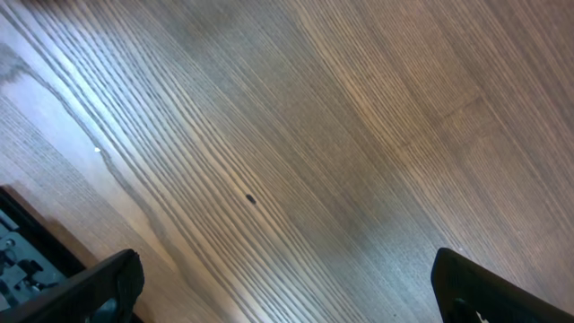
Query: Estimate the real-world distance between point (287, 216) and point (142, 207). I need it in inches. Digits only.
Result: 6.2
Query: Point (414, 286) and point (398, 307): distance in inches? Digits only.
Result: 1.3
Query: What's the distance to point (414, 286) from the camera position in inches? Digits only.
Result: 12.8
